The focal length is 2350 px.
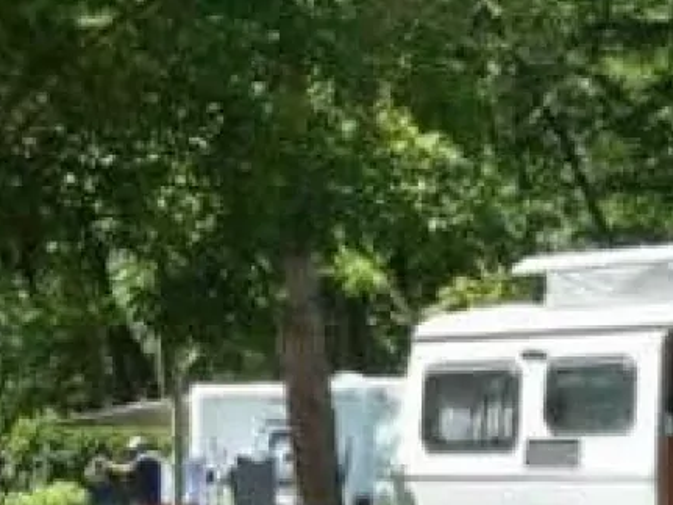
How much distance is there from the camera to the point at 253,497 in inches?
1018

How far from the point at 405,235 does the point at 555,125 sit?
23.1 meters

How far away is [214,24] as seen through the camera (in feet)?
28.0

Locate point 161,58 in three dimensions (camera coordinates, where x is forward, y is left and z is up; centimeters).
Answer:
(884, 66, 73)

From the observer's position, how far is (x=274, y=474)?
2697 cm

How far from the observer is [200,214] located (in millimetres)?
9566

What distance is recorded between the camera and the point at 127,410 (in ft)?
131

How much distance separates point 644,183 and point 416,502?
17.6m

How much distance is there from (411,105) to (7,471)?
63.3 ft

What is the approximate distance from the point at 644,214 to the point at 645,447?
20055 millimetres

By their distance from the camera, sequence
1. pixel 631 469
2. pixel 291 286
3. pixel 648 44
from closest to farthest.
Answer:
pixel 631 469, pixel 291 286, pixel 648 44

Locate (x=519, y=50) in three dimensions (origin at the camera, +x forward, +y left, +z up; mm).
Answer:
(32242, -2481, 2737)

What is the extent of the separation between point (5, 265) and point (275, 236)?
1.12 m

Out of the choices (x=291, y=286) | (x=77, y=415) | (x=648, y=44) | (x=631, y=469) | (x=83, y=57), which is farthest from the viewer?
(x=77, y=415)

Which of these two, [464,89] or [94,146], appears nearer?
[94,146]

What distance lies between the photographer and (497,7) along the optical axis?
30519mm

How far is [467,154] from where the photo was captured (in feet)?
50.9

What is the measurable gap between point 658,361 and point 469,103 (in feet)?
12.8

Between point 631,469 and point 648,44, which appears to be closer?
point 631,469

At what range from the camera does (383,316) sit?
1586 inches

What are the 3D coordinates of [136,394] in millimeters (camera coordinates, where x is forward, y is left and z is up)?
(50869, 4331, -3078)

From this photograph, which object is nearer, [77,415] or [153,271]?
[153,271]

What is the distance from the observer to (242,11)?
870 cm
